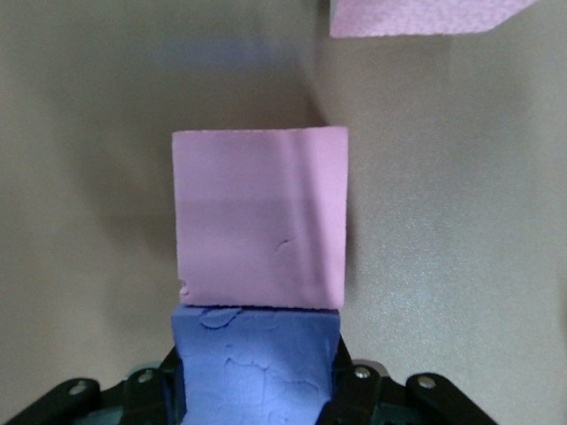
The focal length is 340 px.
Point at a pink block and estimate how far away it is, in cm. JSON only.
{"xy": [260, 194], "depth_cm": 11.6}
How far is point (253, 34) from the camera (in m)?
0.17
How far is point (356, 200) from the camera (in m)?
0.17
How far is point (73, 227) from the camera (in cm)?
19.0
